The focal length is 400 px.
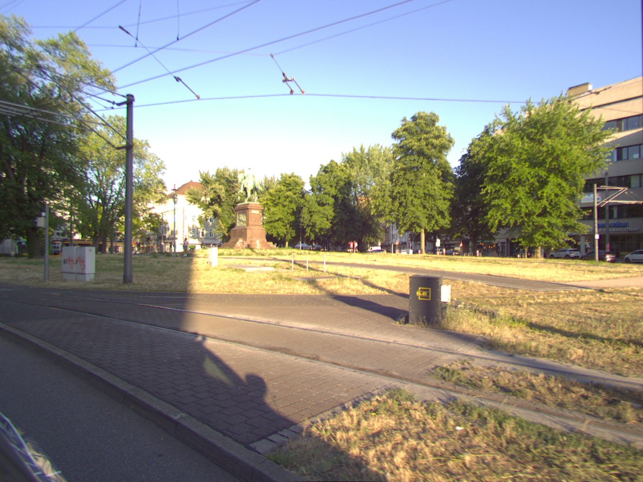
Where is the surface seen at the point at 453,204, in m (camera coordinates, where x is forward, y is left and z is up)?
(51.41, -17.17, 4.67)

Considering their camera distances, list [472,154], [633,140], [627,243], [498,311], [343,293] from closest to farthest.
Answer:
1. [498,311]
2. [343,293]
3. [472,154]
4. [633,140]
5. [627,243]

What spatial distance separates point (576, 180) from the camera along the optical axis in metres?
36.4

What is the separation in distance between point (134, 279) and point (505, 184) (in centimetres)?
3573

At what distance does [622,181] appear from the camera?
5394cm

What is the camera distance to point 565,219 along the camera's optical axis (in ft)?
128

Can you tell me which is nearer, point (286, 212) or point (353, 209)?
point (353, 209)

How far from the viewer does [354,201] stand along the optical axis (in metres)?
71.1

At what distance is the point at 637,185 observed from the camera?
173 feet

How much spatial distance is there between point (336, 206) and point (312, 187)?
506 centimetres

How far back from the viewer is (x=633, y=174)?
173 ft

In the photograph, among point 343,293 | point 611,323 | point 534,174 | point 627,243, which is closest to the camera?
point 611,323

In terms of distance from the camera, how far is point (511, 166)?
126 feet

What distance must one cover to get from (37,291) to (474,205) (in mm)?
42402

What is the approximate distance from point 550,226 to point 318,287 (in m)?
31.9

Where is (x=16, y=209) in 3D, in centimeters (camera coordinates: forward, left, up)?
(3555, 2614, 261)

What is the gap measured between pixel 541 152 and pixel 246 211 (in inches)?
1339

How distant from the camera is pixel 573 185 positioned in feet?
121

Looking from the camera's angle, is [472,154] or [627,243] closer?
[472,154]

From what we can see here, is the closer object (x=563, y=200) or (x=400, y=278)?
(x=400, y=278)

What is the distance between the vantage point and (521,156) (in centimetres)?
3616

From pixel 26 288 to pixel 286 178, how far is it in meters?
58.0

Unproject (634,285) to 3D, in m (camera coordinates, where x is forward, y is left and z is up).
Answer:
(14.54, -11.75, -1.62)
